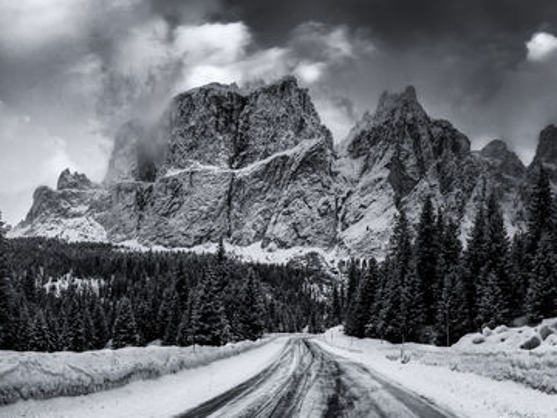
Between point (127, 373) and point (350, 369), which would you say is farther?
point (350, 369)

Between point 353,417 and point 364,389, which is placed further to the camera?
point 364,389

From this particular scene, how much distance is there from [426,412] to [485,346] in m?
20.4

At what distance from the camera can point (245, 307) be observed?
77214 mm

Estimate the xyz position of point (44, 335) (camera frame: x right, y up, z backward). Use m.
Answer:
(-28.73, -15.51, -66.87)

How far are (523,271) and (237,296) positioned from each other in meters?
39.1

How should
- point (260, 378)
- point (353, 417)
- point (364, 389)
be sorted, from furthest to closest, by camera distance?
point (260, 378) > point (364, 389) > point (353, 417)

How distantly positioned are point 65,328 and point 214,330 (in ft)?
111

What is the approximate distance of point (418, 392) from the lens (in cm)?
1529

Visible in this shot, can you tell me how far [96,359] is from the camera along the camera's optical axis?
1556 centimetres

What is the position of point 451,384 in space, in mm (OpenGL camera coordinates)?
(5774, -5865, -17719)

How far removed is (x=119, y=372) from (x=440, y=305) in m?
46.6

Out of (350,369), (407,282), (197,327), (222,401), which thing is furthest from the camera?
(407,282)

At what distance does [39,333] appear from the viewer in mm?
66256

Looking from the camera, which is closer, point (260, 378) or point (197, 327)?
point (260, 378)

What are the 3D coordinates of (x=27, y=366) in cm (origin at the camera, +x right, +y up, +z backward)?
(-564, -353, -1225)

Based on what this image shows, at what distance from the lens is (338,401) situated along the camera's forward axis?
13371mm

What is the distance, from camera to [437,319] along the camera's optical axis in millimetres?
59435

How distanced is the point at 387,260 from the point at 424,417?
64.7m

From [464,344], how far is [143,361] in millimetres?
23741

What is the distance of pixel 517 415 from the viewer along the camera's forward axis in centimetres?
1148

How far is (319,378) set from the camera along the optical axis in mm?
19672

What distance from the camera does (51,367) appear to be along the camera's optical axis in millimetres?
13033
